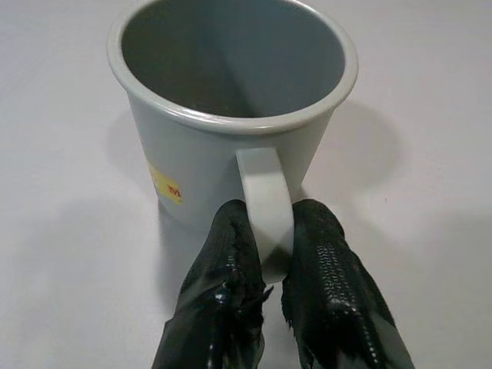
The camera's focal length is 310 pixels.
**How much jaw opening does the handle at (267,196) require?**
0.011 m

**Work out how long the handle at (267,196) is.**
0.036 m

